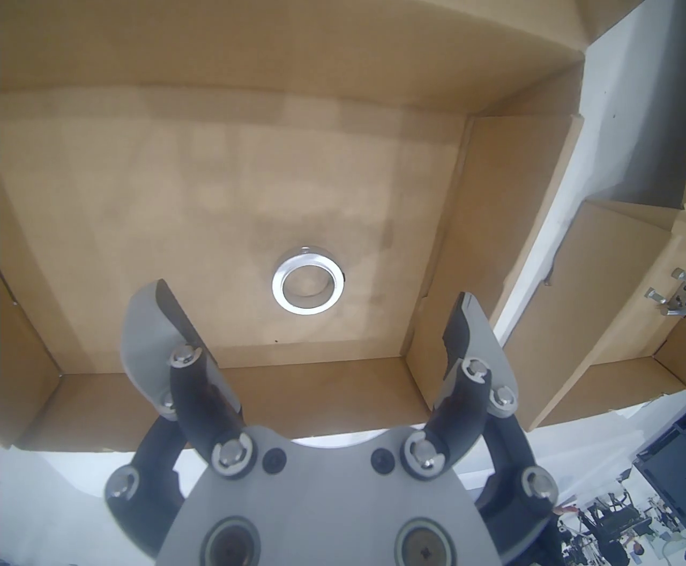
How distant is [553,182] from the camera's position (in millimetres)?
107

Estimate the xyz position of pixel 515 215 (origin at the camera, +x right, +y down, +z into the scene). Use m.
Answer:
(0.092, -0.033, 0.125)

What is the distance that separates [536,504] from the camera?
0.195ft

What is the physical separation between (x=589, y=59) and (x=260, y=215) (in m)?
0.23

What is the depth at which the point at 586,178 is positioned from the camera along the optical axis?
7.18 inches

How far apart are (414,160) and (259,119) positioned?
0.09 metres

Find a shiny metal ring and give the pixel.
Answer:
(307, 278)

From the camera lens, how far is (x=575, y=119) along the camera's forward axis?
95 mm

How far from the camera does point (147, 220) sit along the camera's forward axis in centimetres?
15.1

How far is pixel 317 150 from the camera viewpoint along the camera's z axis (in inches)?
5.77

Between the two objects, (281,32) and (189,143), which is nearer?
(281,32)

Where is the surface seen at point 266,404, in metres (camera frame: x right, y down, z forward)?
(-0.053, 0.097, 0.202)

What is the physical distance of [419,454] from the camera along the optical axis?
2.27 inches

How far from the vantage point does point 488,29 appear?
0.08 m

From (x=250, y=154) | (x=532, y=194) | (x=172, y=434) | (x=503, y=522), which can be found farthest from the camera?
(x=250, y=154)

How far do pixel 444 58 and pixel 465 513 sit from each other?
14.8cm

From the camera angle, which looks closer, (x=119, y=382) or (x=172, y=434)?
(x=172, y=434)

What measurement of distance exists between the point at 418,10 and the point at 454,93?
60mm
